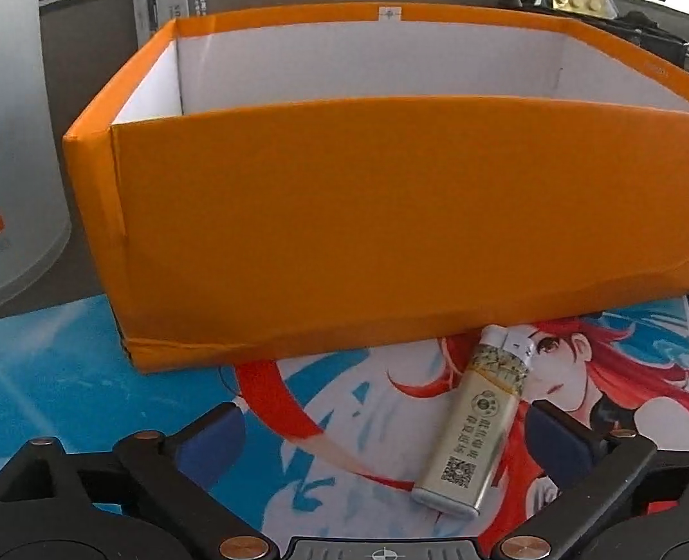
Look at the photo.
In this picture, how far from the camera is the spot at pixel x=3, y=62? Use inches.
Around 6.5 in.
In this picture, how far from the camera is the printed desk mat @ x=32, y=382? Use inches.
Around 7.0 in.
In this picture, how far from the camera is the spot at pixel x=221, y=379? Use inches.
Around 7.1 in.
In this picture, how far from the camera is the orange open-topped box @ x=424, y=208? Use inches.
Around 5.8 in.
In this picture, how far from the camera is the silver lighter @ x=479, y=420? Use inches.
Around 6.1 in.
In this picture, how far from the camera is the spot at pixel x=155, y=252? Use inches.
Around 5.7 in.
